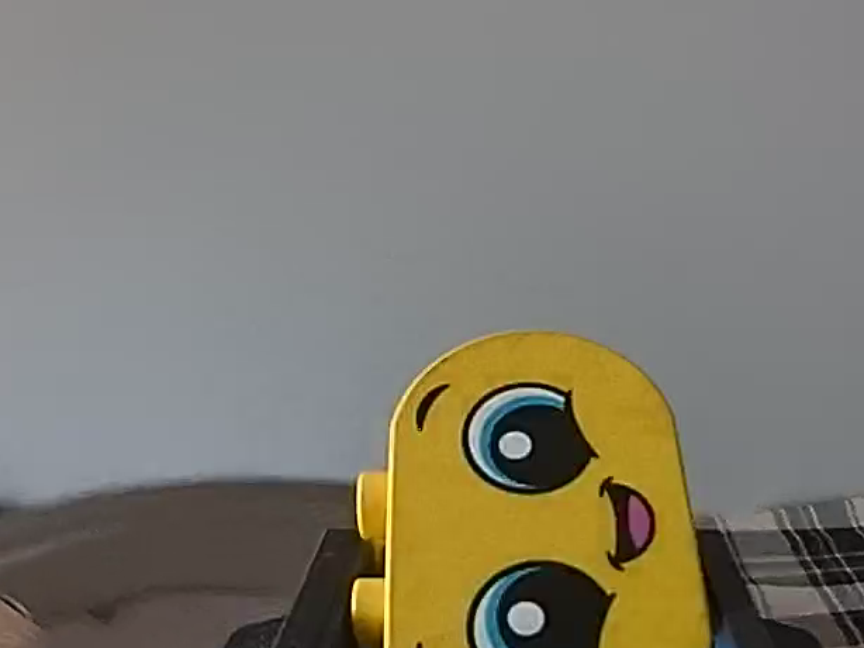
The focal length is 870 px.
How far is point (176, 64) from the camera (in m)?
0.332
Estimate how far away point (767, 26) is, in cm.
34.0
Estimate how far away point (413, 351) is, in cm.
37.4
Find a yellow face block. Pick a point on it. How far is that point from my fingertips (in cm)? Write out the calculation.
Where the fingertips would meet: at (520, 566), depth ≈ 12.9 cm
Yellow face block: at (534, 614), depth ≈ 9.5 cm
Forward = object depth - fingertip depth = 9.5 - 12.9 = -3.4 cm
Right of the fingertips ≈ 0.1 cm
Down from the fingertips ≈ -0.4 cm
Total distance = √(forward² + right² + down²) = √((-3.4)² + 0.1² + (-0.4)²) = 3.4 cm
